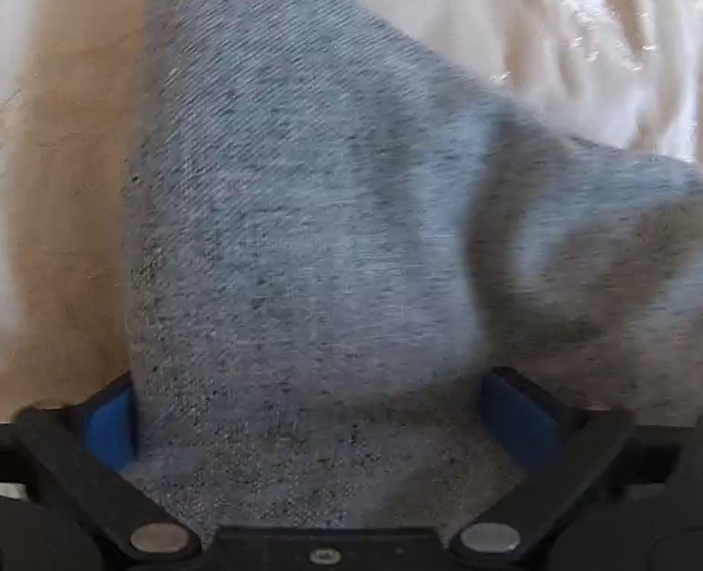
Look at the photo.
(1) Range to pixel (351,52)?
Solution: It's 0.14 m away.
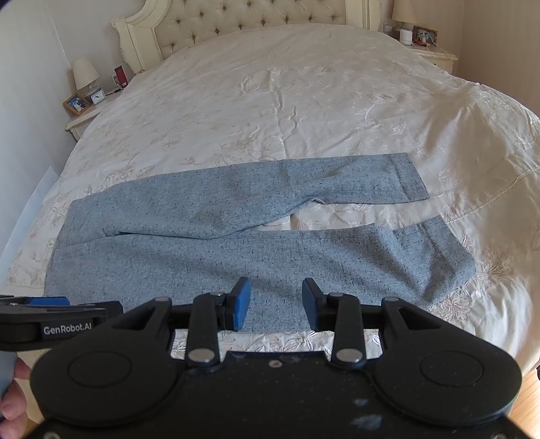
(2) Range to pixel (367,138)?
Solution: It's 0.57 m away.
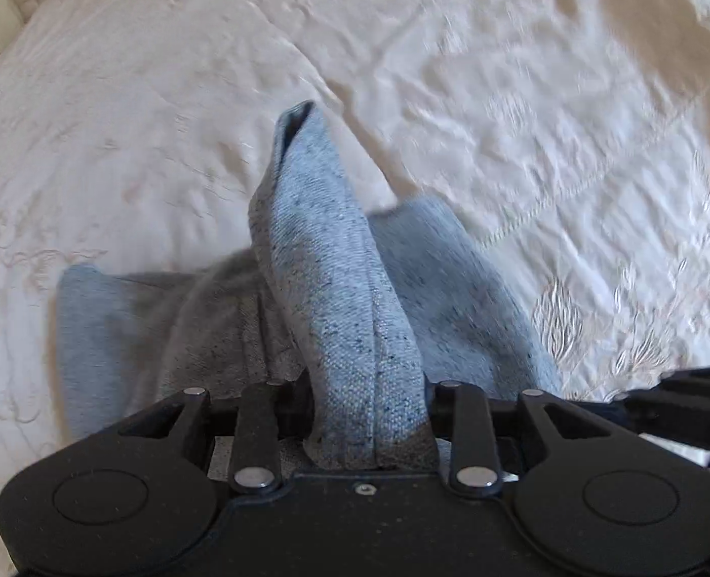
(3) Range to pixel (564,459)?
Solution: It's 0.06 m away.
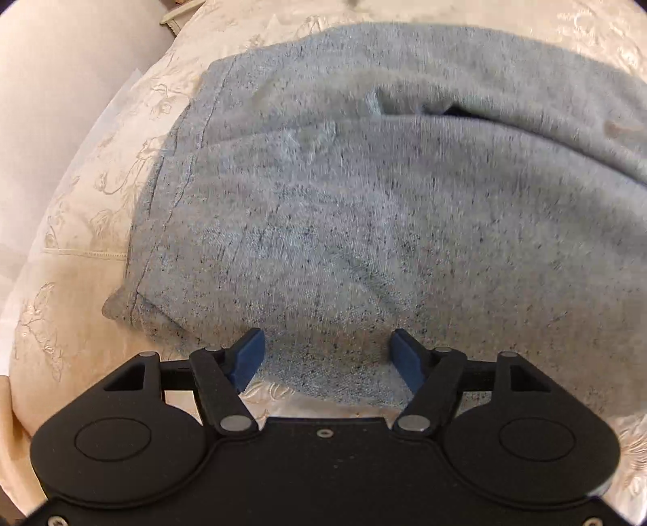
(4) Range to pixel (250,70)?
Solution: It's 0.30 m away.
